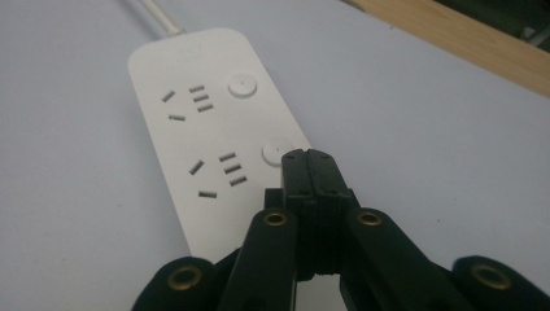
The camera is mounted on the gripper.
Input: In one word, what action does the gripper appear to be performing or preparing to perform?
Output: Pressing
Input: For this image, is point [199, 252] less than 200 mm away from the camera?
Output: Yes.
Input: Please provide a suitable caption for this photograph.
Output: A black robotic gripper is positioned over a white power strip with round buttons.
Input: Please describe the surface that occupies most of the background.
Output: It is a plain, smooth, pale grey or white surface.
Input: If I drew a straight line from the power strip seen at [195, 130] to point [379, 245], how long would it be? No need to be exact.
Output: 95 mm.
